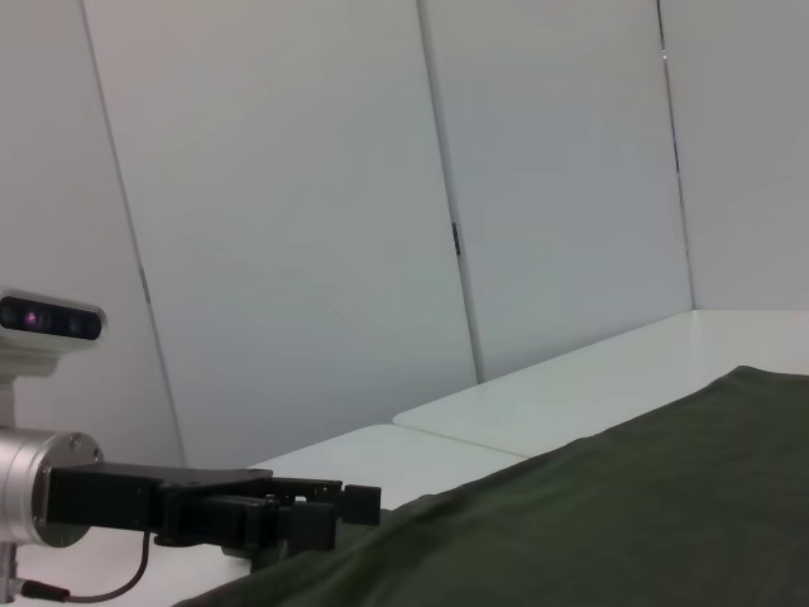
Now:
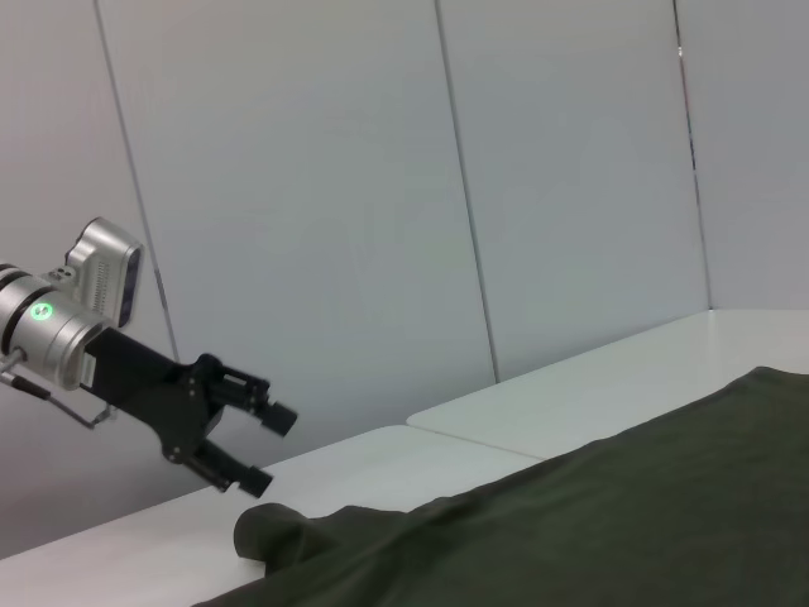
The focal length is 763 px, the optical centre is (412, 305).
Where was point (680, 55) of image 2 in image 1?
[664, 58]
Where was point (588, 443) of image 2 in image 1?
[572, 441]
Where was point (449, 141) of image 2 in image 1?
[435, 141]
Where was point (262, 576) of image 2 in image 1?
[247, 573]
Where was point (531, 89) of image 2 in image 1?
[517, 90]
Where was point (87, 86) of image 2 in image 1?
[73, 83]
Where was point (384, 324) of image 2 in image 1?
[371, 323]
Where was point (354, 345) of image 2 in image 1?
[340, 344]
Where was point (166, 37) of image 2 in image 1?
[152, 35]
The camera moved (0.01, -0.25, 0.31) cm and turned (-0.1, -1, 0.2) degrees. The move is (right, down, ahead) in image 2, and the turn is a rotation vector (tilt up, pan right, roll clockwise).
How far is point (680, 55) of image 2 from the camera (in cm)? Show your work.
In image 1: (664, 58)
Lens distortion: small
Without the rotation = (664, 58) rotated by (0.1, 1, -0.2) degrees = (678, 54)
Parallax in x = 678 - 680 = -2 px, too small to triangulate
Depth ≈ 117.5 cm
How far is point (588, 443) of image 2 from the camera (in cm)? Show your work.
In image 1: (572, 441)
Lens distortion: small
Without the rotation = (572, 441) rotated by (0.1, 1, -0.2) degrees = (586, 440)
Parallax in y = 440 - 443 = -3 px, too small to triangulate
Depth ≈ 72.3 cm
